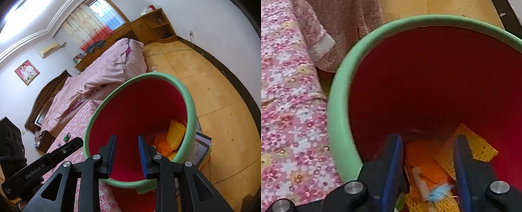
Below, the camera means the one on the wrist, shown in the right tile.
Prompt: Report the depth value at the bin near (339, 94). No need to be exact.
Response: Approx. 7 in

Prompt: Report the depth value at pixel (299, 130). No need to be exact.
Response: Approx. 7 in

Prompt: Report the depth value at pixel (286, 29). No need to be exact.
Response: Approx. 9 in

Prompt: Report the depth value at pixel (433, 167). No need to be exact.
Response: Approx. 15 in

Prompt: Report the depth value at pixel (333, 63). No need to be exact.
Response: Approx. 26 in

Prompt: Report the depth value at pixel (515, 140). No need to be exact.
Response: Approx. 12 in

